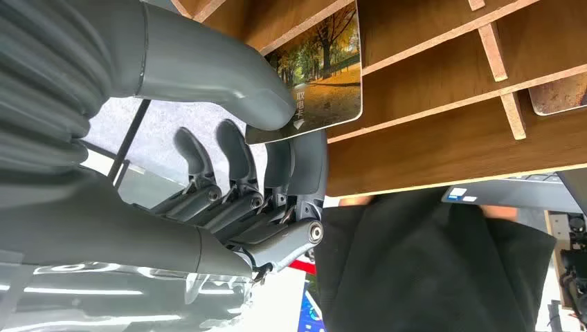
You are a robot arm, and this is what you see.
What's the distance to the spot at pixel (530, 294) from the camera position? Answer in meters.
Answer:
Around 0.55 m
